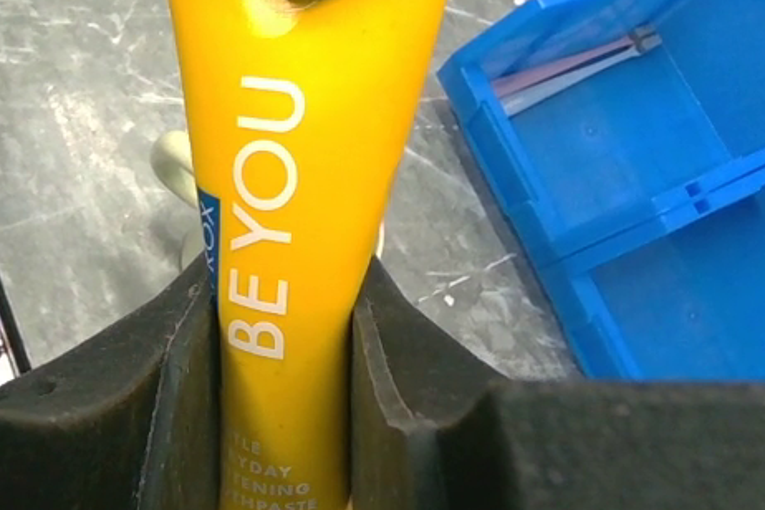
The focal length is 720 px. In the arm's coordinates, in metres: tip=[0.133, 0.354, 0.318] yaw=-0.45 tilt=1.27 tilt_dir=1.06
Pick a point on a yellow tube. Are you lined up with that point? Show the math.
Yellow tube: pixel (307, 63)
Where the gripper would land if it went straight down: (290, 253)
Gap right in the picture ≈ -0.007 m, ignoring height (the point only appears right of the landing spot because of the viewpoint)
Gap up in the picture ≈ 0.009 m
Picture right, in the arm's axes = (cos(yaw), sin(yaw)) = (cos(-0.45), sin(-0.45)) = (0.900, -0.435)
Picture up, in the arm's axes = (-sin(yaw), cos(yaw)) = (0.435, 0.900)
Move = gap right × picture right + gap up × picture up = -0.007 × (0.900, -0.435) + 0.009 × (0.435, 0.900) = (-0.002, 0.011) m
Goal = tip + move = (0.133, 0.354) + (-0.002, 0.011) = (0.131, 0.365) m
Distance to move = √((-0.002)² + 0.011²) = 0.011 m
Lined up (within 0.02 m)? 0.011 < 0.02, so yes
